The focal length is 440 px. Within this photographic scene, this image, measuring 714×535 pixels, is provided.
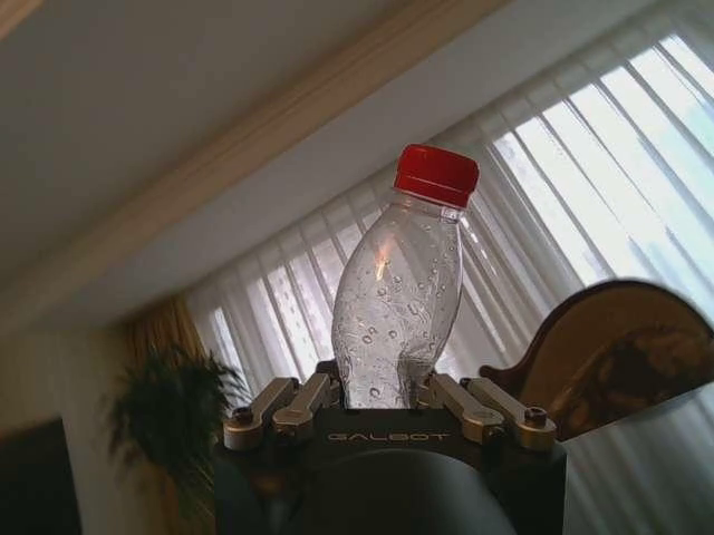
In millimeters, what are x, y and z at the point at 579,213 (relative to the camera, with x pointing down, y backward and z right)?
(-309, -2367, 1244)

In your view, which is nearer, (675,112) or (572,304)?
(572,304)

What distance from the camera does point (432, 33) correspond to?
1.85 m

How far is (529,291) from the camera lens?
238.4 centimetres

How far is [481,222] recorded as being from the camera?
2557 mm

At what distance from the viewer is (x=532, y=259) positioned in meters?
2.41

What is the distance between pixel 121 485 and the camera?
8.360 feet

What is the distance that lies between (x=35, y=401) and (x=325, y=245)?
1865 mm

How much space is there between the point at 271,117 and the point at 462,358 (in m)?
1.61

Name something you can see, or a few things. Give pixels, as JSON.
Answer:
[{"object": "bottle", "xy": [397, 302]}]

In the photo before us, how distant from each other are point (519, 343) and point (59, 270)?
256.3 cm

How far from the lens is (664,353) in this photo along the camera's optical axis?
1.37 meters

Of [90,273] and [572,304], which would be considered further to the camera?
[90,273]

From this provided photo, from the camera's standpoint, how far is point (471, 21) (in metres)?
1.80

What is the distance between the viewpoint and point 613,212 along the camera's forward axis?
2.31 m

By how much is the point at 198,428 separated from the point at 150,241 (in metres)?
0.97

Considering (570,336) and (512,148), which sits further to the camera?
(512,148)

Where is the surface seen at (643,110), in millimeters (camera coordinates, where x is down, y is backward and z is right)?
(-864, -2344, 1581)
